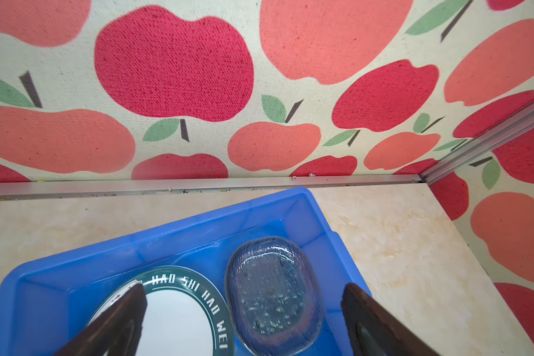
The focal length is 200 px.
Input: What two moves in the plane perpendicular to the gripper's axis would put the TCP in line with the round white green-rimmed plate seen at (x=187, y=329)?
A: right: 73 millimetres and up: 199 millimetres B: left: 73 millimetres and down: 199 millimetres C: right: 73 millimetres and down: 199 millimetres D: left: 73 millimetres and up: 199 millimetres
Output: B
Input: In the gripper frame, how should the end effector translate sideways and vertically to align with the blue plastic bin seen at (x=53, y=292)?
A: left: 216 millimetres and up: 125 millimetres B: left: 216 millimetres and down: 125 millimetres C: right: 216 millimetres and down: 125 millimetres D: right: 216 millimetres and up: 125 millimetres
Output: B
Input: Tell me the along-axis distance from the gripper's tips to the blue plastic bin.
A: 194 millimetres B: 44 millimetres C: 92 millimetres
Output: C
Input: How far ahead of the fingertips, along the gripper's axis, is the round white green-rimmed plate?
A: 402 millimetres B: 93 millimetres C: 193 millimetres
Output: B
